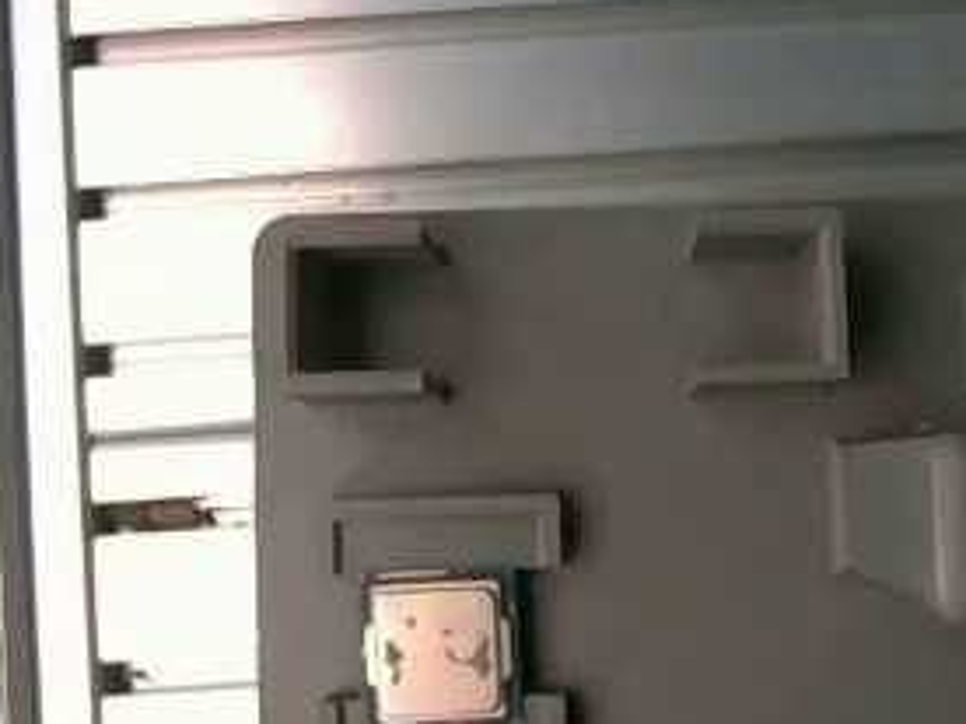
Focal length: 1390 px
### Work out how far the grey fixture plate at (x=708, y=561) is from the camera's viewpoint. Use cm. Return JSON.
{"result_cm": 34.1}

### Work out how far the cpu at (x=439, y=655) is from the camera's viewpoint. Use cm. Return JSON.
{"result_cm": 32.5}

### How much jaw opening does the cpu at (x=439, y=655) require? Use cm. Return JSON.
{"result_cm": 3.4}

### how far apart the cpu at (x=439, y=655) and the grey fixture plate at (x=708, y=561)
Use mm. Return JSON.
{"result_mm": 69}

